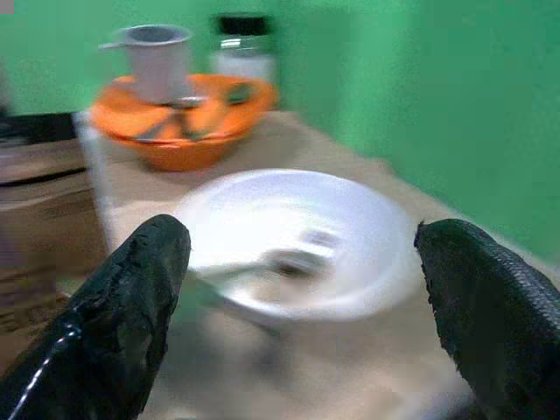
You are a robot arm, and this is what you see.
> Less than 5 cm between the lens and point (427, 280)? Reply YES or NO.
NO
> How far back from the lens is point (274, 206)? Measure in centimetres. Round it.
28 cm
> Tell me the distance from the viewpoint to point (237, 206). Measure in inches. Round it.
11 in
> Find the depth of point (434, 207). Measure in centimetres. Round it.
34 cm
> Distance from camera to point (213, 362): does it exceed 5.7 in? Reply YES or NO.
YES
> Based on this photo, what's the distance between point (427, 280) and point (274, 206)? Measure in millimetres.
192 mm
